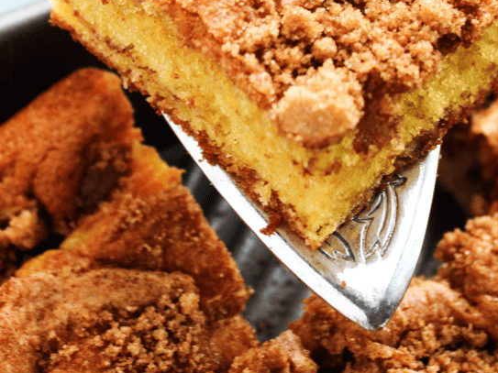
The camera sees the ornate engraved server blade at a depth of 22.0 cm.
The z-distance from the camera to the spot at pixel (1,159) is 24.7 cm.
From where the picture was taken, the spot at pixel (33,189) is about 24.9 cm away.
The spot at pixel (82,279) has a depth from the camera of 22.9 cm.
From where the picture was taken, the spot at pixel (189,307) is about 22.7 cm away.
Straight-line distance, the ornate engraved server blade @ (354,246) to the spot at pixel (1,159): 7.5 cm.
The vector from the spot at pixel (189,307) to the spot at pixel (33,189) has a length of 4.4 cm.
